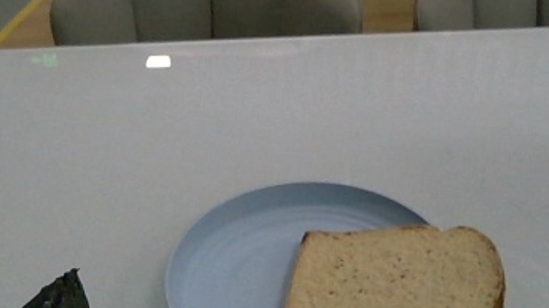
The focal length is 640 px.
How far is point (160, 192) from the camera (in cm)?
56.0
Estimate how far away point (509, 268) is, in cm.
46.3
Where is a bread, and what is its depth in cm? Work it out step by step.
Location: (388, 291)
Opposite edges: (286, 297), (504, 283)
Apparent size = sqrt((504 - 286)**2 + (297 - 283)**2) = 218 px
Physical size ~ 13.6 cm
Depth = focal length * physical size / apparent size = 640 * 13.6 / 218 = 39.9 cm
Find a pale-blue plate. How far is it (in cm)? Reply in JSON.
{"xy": [230, 276], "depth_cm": 46.0}
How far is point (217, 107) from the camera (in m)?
0.698
